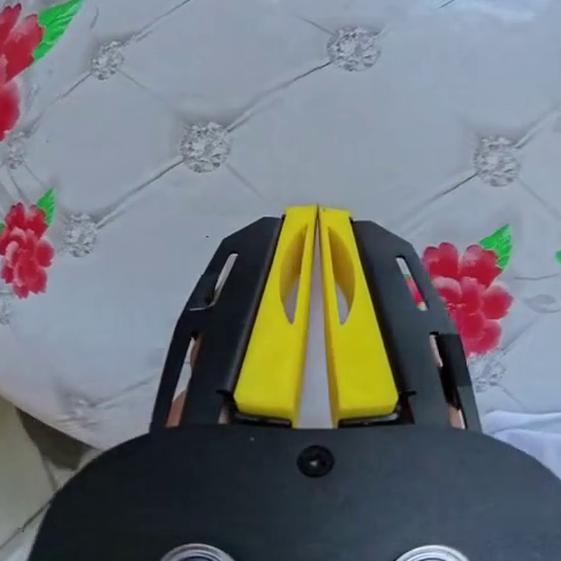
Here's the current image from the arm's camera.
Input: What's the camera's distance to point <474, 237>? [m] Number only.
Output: 0.161
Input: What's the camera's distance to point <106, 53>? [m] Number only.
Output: 0.168
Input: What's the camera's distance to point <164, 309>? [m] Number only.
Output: 0.195
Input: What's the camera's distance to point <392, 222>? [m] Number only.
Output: 0.167
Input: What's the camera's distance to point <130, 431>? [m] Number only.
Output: 0.216
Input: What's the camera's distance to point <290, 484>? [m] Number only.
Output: 0.051
